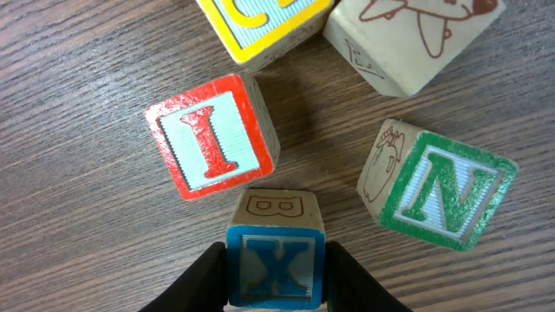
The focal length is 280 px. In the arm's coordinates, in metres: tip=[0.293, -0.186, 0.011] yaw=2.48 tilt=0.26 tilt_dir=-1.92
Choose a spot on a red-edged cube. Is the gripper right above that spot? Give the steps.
Red-edged cube: pixel (211, 125)
Going straight down, the gripper lands at: (274, 256)
Error right in the picture ≈ -0.017 m
Error up in the picture ≈ 0.045 m
Picture right, in the arm's axes = (cos(yaw), sin(yaw)) = (cos(2.48), sin(2.48)) = (-0.789, 0.614)
Picture up, in the arm's axes = (-sin(yaw), cos(yaw)) = (-0.614, -0.789)
Move = error right × picture right + error up × picture up = -0.017 × (-0.789, 0.614) + 0.045 × (-0.614, -0.789) = (-0.014, -0.046) m
Target = tip + move = (0.293, -0.186) + (-0.014, -0.046) = (0.279, -0.232) m
Distance to move = √((-0.014)² + (-0.046)²) = 0.048 m
Lined up (within 0.02 m)? 0.048 ≥ 0.02, so no
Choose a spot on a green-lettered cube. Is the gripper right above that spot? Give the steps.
Green-lettered cube: pixel (434, 182)
Going straight down, the gripper lands at: (274, 256)
Error right in the picture ≈ 0.045 m
Error up in the picture ≈ 0.030 m
Picture right, in the arm's axes = (cos(yaw), sin(yaw)) = (cos(2.48), sin(2.48)) = (-0.789, 0.614)
Picture up, in the arm's axes = (-sin(yaw), cos(yaw)) = (-0.614, -0.789)
Move = error right × picture right + error up × picture up = 0.045 × (-0.789, 0.614) + 0.030 × (-0.614, -0.789) = (-0.054, 0.004) m
Target = tip + move = (0.293, -0.186) + (-0.054, 0.004) = (0.239, -0.182) m
Distance to move = √((-0.054)² + 0.004²) = 0.054 m
Lined up (within 0.02 m)? 0.054 ≥ 0.02, so no
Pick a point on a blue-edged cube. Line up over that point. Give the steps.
Blue-edged cube: pixel (276, 235)
Going straight down, the gripper lands at: (274, 256)
Error right in the picture ≈ 0.002 m
Error up in the picture ≈ 0.013 m
Picture right, in the arm's axes = (cos(yaw), sin(yaw)) = (cos(2.48), sin(2.48)) = (-0.789, 0.614)
Picture up, in the arm's axes = (-sin(yaw), cos(yaw)) = (-0.614, -0.789)
Move = error right × picture right + error up × picture up = 0.002 × (-0.789, 0.614) + 0.013 × (-0.614, -0.789) = (-0.010, -0.009) m
Target = tip + move = (0.293, -0.186) + (-0.010, -0.009) = (0.283, -0.195) m
Distance to move = √((-0.010)² + (-0.009)²) = 0.013 m
Already lined up (within 0.02 m)? 0.013 < 0.02, so yes
